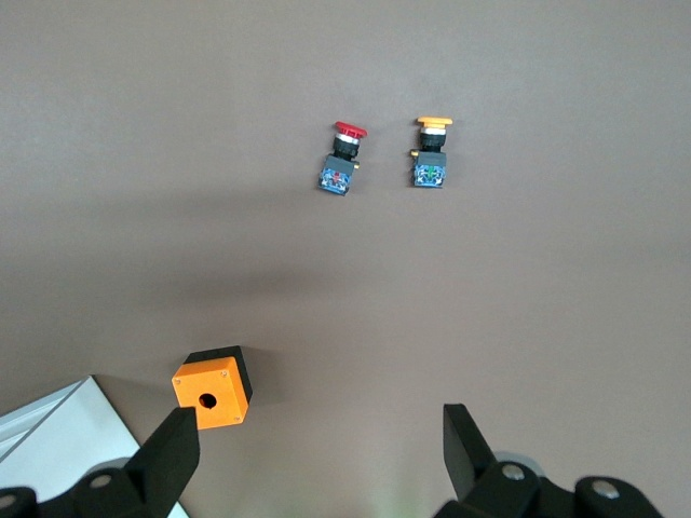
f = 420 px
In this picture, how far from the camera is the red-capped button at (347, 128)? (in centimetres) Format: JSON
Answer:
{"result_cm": 46.4}
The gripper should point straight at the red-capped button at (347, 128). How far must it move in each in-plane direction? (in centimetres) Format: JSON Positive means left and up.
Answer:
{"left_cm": -1.3, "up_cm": 17.0}
